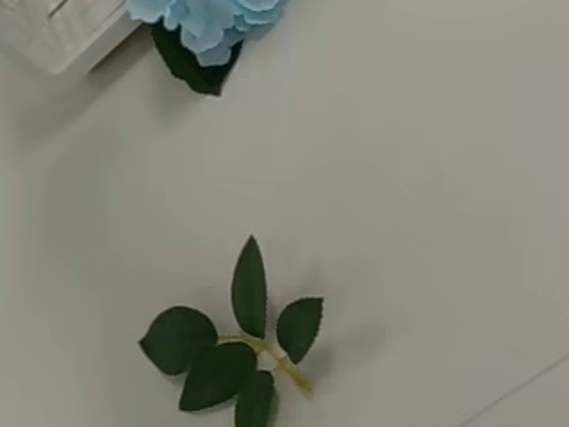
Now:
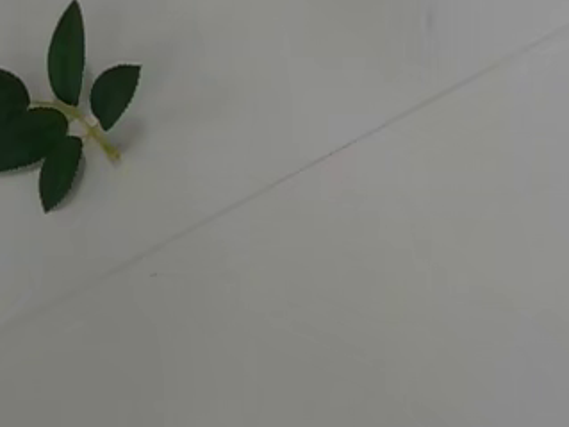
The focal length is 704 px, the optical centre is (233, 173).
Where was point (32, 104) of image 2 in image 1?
[221, 340]
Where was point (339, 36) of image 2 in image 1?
[525, 243]
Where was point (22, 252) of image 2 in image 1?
out of view
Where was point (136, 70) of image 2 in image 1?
[319, 302]
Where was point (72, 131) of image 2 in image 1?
[261, 365]
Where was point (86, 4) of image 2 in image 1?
[263, 239]
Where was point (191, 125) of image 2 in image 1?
[381, 352]
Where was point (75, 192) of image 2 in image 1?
out of view
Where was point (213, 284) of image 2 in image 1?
out of view
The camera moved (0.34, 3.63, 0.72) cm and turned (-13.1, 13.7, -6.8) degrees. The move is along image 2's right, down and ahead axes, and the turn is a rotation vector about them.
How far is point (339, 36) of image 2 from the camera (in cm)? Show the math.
Match in image 1: (525, 243)
Lens distortion: small
Without the rotation = (525, 243) rotated by (13.1, -13.7, 6.8) degrees = (342, 104)
Parallax in y = 104 − 36 = 68 px
Pixels from centre = 104 − 173 = -69 px
Depth = (focal length × move down − pixels from centre × move ahead) ÷ parallax = (704 × 3.63 − (-69) × 0.72) ÷ 68 = (2555.52 − (-49.68)) ÷ 68 = 2605.2 ÷ 68 = 38.3 cm
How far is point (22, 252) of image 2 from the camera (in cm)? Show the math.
Match in image 1: out of view, so can't triangulate
Depth ≈ 39.3 cm
